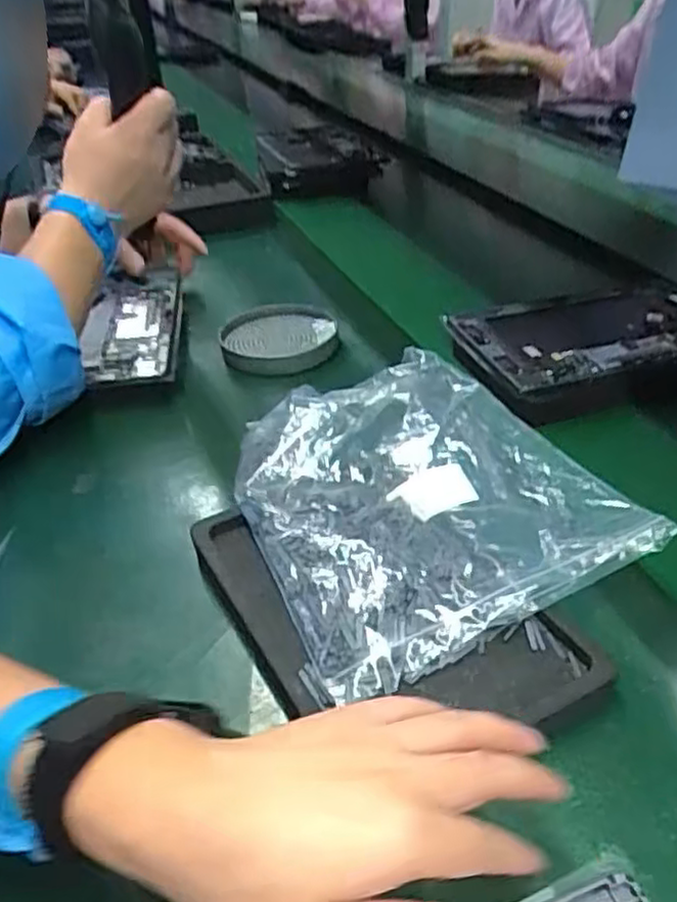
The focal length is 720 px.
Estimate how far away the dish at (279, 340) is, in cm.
71.4
